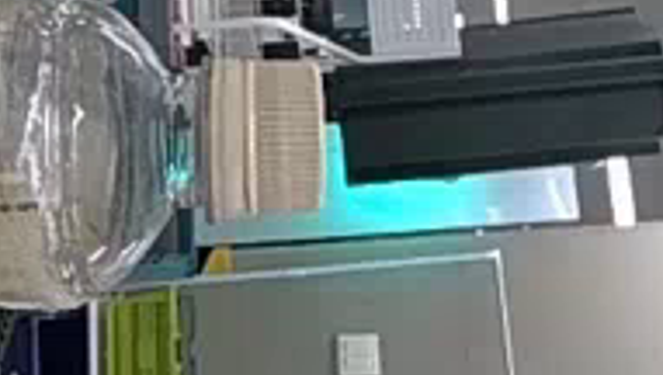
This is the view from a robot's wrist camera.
Prompt: Give me the depth of the surface at x=612, y=199.
a: 4.20m b: 7.94m
Response: a: 4.20m

Prompt: Give me the depth of the surface at x=314, y=223.
a: 4.44m b: 2.36m
Response: b: 2.36m

Prompt: Give me the depth of the surface at x=546, y=373.
a: 1.45m b: 2.27m c: 3.56m d: 0.92m
Response: b: 2.27m

